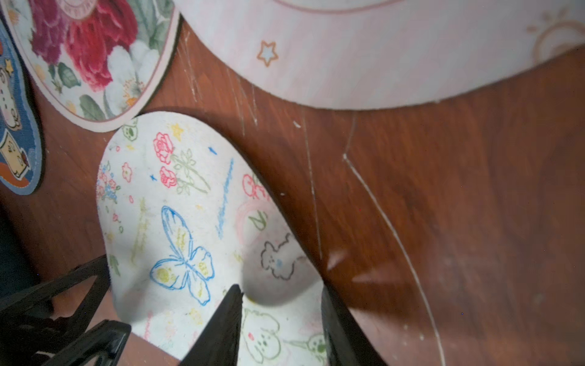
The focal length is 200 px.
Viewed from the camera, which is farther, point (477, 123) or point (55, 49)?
point (55, 49)

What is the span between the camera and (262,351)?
0.371ft

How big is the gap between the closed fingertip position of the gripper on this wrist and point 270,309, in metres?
0.02

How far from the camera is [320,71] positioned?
2.81 inches

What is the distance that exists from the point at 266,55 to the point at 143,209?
11.3 centimetres

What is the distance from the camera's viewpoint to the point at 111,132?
0.13m

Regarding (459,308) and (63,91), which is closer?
(459,308)

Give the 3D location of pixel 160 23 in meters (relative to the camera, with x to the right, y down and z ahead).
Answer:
(-0.055, -0.065, 0.092)

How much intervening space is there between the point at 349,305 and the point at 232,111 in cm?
9.5

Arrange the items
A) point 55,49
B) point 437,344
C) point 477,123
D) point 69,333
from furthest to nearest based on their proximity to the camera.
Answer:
point 69,333 > point 55,49 > point 437,344 > point 477,123

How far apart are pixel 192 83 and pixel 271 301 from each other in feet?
0.34

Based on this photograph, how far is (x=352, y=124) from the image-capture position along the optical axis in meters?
0.07

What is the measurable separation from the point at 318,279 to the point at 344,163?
0.05m

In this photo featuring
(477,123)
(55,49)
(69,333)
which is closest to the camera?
(477,123)

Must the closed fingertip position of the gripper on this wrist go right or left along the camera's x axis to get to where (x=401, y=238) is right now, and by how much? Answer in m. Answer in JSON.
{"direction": "right", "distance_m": 0.043}

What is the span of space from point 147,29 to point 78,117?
0.09 meters

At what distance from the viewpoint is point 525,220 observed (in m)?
0.06

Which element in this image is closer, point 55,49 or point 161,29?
point 161,29

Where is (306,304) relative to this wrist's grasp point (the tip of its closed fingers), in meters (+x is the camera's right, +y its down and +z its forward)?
(0.010, 0.004, 0.001)

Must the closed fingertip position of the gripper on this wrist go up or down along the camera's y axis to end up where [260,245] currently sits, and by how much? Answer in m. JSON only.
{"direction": "up", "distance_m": 0.022}

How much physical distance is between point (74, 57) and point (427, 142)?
0.19 meters

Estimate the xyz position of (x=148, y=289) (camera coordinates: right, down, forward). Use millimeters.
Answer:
(-97, 74, 148)

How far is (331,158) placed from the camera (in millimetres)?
78

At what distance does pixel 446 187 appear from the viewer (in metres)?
0.07

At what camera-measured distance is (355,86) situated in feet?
0.22

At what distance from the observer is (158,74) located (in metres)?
0.10

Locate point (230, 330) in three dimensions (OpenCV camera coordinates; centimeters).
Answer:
(-1.9, 5.1, 7.5)
